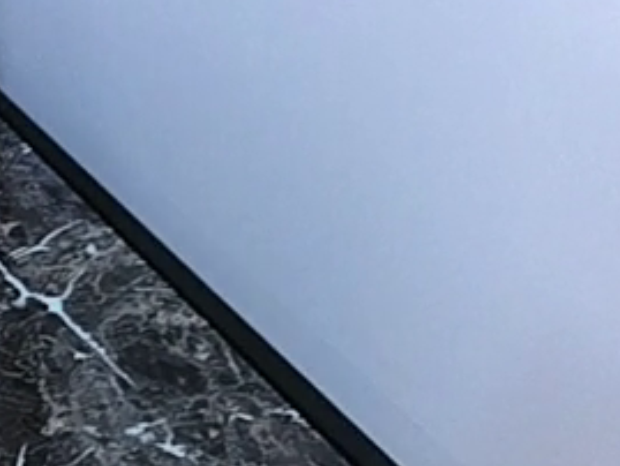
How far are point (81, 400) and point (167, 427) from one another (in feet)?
0.21

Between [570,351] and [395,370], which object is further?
[395,370]

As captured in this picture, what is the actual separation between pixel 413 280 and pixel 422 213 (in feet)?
0.15

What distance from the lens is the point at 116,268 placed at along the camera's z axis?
61.9 centimetres

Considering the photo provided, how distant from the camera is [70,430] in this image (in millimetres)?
497

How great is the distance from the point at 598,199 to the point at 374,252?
0.16 metres

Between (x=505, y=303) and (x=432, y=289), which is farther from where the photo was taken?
(x=432, y=289)

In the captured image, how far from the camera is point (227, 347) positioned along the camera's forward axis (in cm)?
57.1

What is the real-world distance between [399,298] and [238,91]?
17.2 centimetres

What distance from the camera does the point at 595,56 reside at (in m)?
0.32

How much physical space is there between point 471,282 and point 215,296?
0.26m

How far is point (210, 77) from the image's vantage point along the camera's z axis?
0.53m

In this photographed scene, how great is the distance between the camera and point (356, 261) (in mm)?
492

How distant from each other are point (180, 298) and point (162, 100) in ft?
0.50

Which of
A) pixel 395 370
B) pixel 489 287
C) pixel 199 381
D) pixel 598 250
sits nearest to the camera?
pixel 598 250

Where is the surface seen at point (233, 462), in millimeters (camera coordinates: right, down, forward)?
(-48, 149, 497)

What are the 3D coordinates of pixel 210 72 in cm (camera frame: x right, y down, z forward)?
(-6.6, -11.0, 53.1)

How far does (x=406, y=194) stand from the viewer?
439 mm

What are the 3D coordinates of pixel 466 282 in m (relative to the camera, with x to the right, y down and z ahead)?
(0.086, 0.026, 0.427)

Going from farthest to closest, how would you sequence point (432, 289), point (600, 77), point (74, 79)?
point (74, 79), point (432, 289), point (600, 77)

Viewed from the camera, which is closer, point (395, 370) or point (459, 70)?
point (459, 70)

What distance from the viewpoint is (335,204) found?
486 mm

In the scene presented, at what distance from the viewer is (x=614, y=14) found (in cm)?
30.9
